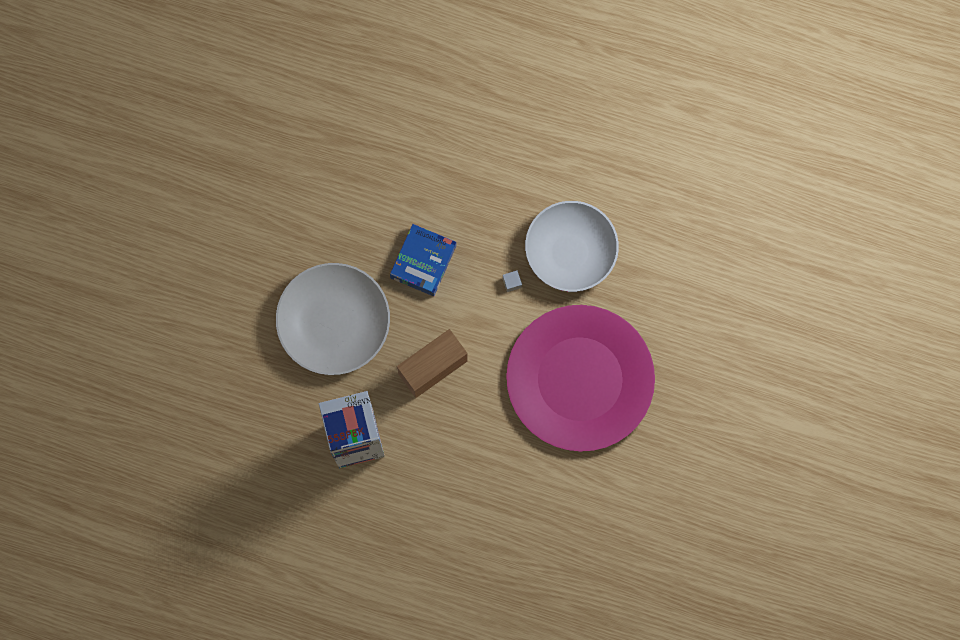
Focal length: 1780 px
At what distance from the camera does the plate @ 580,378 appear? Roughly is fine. It's about 2.6m away.
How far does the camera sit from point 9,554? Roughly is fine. It's 2.6m away.
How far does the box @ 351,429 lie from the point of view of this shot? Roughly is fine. That's 2.4m.
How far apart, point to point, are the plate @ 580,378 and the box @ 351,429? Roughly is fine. Roughly 0.4m in a straight line.
